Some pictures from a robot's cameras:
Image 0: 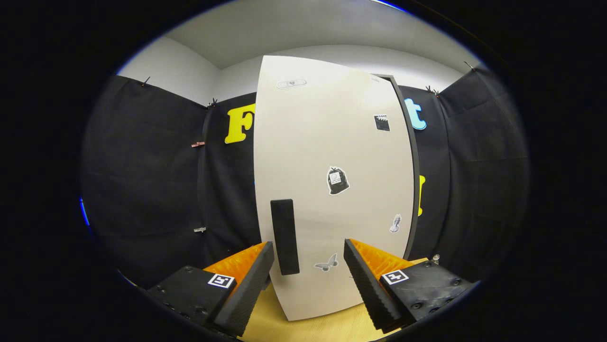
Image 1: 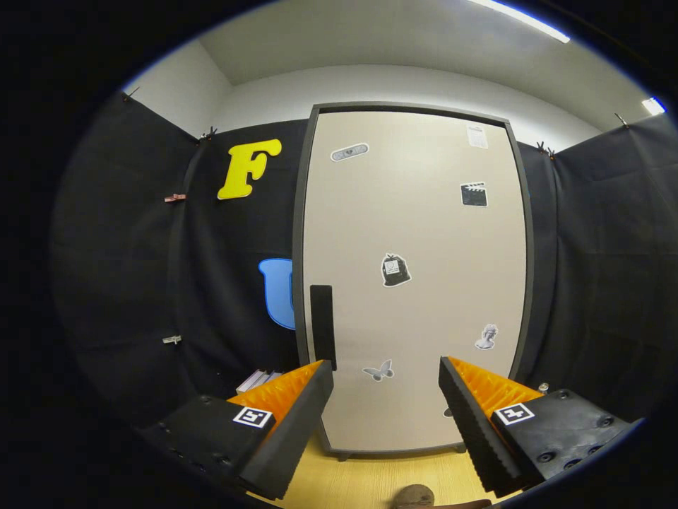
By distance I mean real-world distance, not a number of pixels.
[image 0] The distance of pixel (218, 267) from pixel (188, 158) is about 111 cm.
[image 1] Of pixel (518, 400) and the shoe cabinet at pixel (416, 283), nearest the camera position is pixel (518, 400).
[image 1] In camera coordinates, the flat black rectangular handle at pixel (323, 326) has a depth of 32 cm.
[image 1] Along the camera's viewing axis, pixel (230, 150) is 95 cm out.
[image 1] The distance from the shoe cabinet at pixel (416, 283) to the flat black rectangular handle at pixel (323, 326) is 15 cm.
